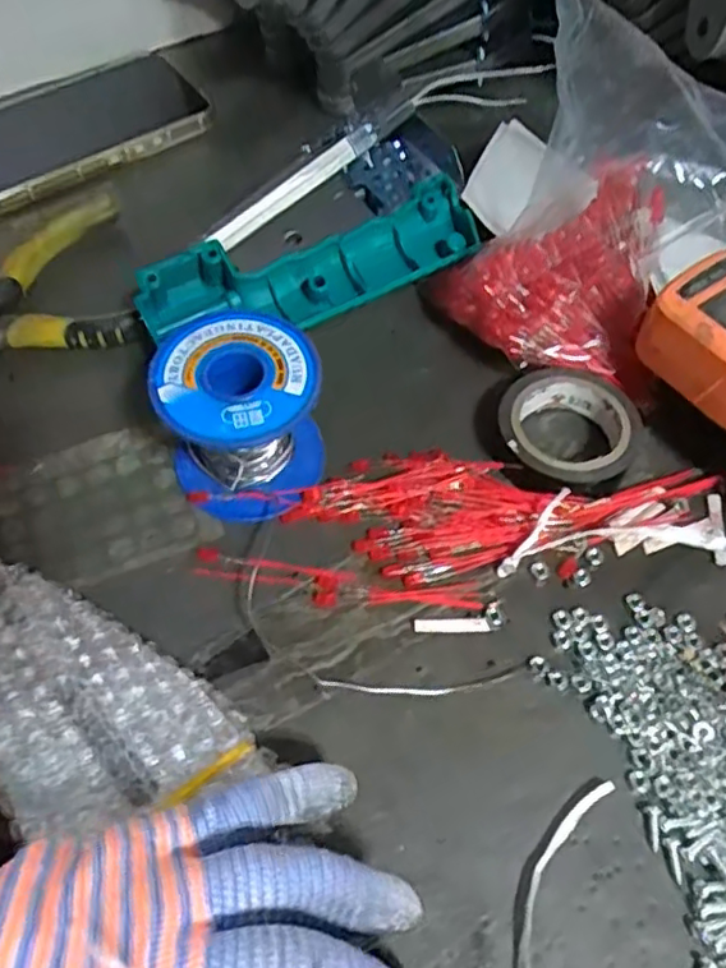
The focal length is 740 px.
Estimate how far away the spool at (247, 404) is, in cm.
30.3
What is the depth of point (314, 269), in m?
0.34
